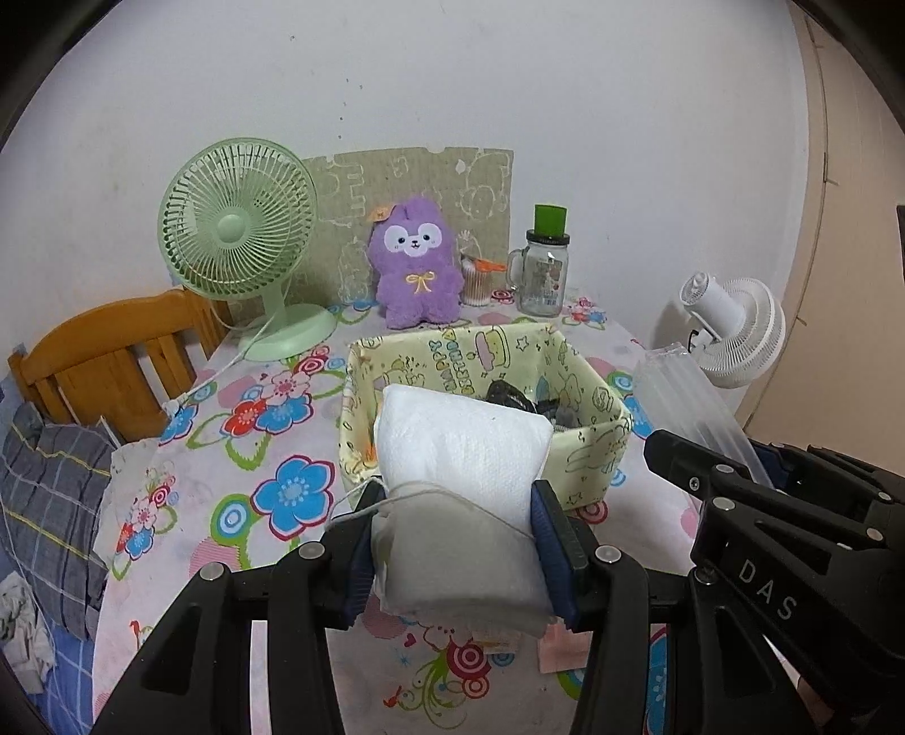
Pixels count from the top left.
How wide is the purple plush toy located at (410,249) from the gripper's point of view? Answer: 12.0 cm.
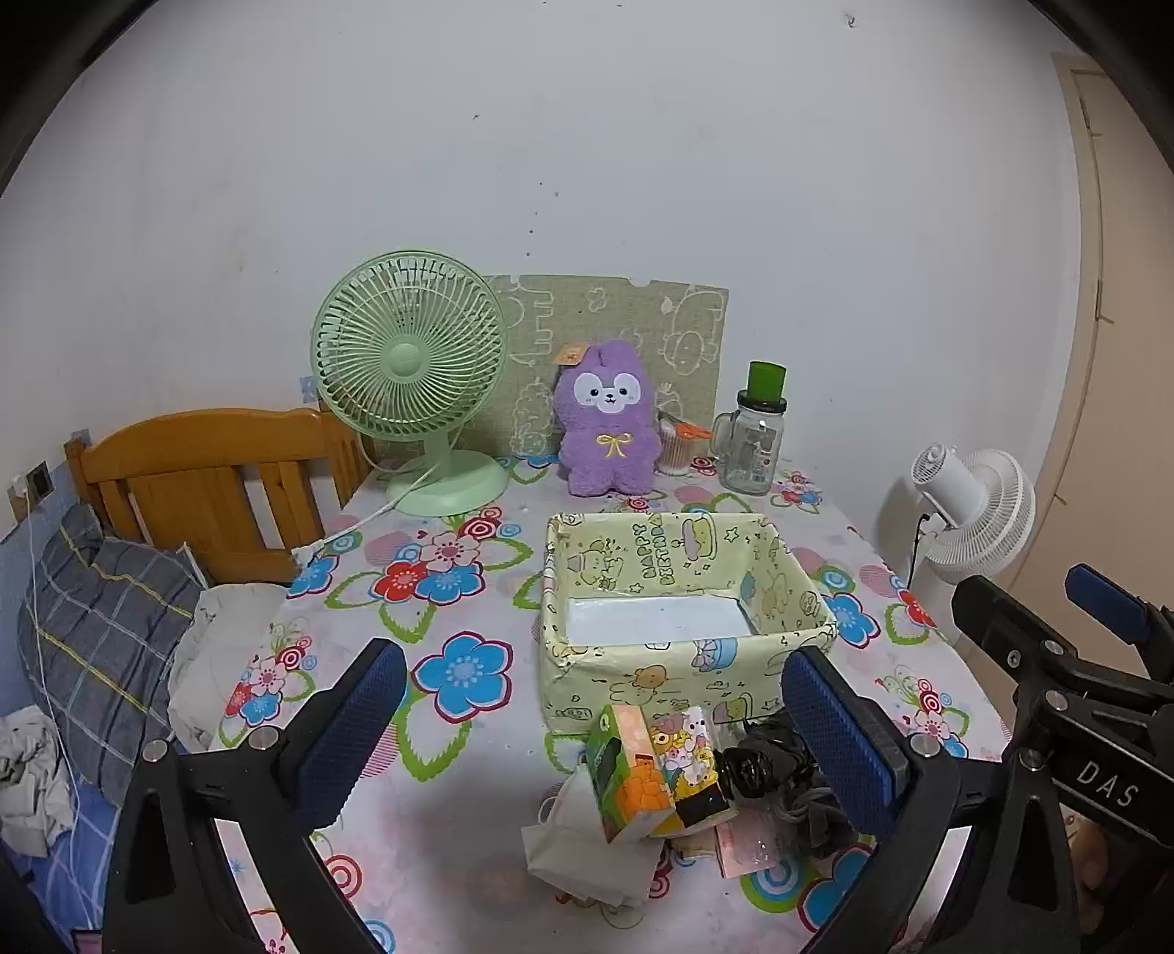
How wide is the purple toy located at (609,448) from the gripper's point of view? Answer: 12.2 cm.
